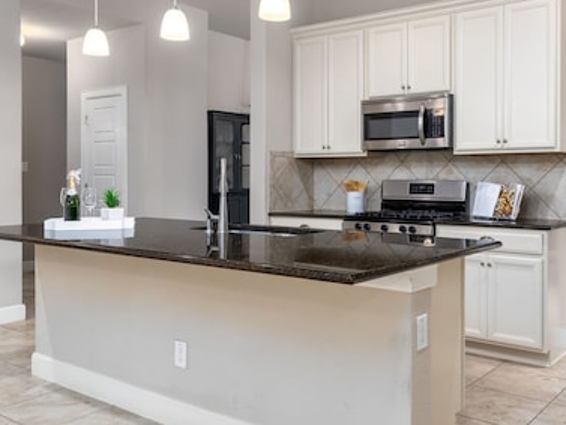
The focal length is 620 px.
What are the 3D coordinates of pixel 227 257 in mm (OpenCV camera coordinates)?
(-186, 151, 2128)

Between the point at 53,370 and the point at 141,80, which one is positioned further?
the point at 141,80

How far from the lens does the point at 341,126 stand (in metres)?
4.84

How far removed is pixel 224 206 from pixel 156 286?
488 mm

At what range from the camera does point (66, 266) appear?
344 cm

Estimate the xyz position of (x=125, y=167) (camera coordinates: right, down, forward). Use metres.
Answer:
(-1.53, -0.45, 6.13)

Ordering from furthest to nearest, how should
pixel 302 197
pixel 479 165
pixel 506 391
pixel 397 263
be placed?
pixel 302 197, pixel 479 165, pixel 506 391, pixel 397 263

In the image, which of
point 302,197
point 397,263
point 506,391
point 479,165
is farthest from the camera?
point 302,197

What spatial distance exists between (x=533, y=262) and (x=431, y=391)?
1546 mm

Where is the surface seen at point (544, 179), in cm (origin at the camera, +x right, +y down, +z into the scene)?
(182, -23, 417)

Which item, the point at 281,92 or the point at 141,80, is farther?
the point at 141,80

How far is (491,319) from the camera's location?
3.86 metres

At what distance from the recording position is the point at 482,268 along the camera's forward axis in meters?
3.88

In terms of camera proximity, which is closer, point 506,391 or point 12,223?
point 506,391

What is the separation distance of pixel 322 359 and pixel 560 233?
89.1 inches

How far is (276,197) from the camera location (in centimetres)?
503

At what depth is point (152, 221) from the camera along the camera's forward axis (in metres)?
3.74

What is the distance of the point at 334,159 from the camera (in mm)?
5228

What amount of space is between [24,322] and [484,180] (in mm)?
3739

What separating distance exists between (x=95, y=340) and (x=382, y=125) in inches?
98.9

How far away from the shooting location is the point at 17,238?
2983 millimetres

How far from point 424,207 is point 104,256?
244cm

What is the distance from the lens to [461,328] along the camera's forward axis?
276 cm
